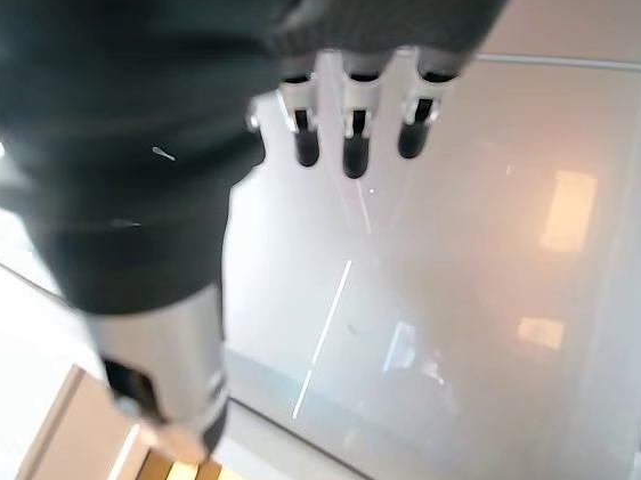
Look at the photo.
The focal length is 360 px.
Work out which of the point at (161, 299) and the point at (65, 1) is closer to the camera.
the point at (65, 1)

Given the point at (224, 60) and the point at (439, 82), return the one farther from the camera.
the point at (439, 82)

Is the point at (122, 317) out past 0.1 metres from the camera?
no

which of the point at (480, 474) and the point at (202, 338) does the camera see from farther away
the point at (480, 474)

